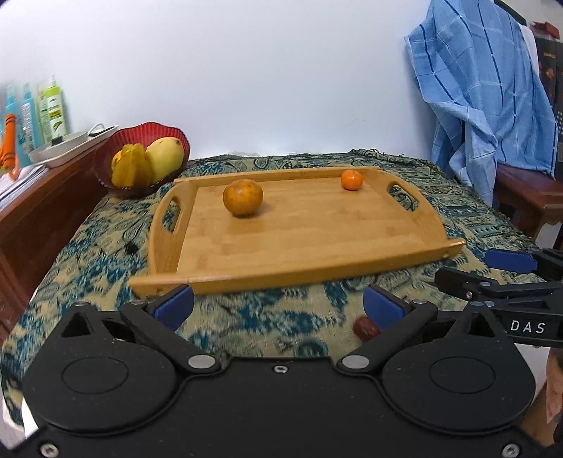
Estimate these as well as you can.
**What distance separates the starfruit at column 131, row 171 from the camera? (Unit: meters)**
It's 0.417 meters away.

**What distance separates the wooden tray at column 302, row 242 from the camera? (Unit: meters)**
It's 0.311 meters away.

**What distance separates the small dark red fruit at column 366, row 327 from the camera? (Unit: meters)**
It's 0.203 meters away.

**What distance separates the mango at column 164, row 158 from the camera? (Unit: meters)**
It's 0.455 meters away.

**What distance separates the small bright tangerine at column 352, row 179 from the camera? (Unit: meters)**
It's 0.414 meters away.

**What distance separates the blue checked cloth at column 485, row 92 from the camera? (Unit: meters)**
It's 0.524 meters away.

